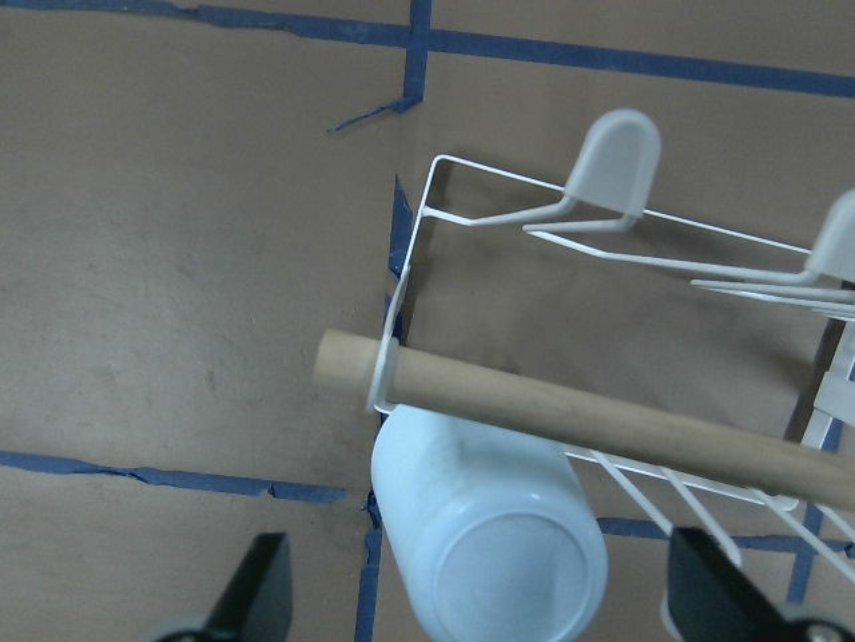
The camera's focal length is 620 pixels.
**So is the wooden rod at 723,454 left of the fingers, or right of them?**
right

